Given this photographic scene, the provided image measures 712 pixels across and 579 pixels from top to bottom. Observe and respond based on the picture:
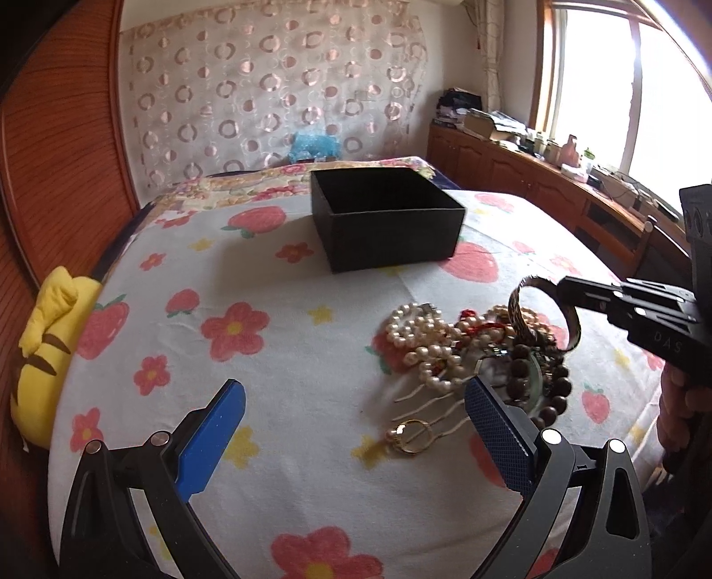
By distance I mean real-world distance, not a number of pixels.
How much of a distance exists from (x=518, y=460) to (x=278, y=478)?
0.12 m

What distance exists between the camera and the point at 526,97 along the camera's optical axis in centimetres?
127.1

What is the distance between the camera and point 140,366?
157 mm

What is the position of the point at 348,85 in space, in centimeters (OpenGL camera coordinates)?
(-5.2, 161.8, -156.3)

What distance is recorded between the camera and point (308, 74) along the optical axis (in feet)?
4.72

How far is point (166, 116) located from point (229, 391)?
2254 millimetres

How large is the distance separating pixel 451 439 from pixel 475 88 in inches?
99.62

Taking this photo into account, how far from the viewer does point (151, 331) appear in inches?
7.18

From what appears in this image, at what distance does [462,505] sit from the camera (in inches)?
4.25

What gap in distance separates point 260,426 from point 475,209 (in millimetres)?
396

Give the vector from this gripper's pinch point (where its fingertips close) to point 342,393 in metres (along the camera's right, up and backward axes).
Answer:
(-0.007, -0.019, -0.028)

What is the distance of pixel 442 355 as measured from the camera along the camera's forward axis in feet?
0.52

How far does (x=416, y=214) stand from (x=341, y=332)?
0.377 ft

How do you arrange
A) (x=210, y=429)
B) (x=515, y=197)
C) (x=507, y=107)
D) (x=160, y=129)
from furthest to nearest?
(x=507, y=107) → (x=160, y=129) → (x=515, y=197) → (x=210, y=429)

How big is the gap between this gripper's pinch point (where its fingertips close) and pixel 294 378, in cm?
5.3

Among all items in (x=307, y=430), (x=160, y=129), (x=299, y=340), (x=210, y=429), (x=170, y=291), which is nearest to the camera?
(x=210, y=429)

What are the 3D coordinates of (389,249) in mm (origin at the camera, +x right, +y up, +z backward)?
(30, 47, -236)

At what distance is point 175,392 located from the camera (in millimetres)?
147

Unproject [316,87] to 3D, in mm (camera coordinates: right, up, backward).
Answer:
(-285, 1579, -1531)

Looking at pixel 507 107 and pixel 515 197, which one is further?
pixel 507 107

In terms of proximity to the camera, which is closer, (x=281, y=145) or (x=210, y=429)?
(x=210, y=429)

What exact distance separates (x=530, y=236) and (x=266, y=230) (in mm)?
355

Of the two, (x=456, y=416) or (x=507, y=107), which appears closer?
(x=456, y=416)

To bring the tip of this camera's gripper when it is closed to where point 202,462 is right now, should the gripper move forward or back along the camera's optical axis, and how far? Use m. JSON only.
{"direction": "back", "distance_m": 0.064}

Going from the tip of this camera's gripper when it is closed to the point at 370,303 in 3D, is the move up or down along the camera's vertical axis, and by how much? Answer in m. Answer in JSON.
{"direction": "up", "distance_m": 0.035}

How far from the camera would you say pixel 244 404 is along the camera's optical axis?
0.349ft

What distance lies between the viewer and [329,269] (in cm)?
24.5
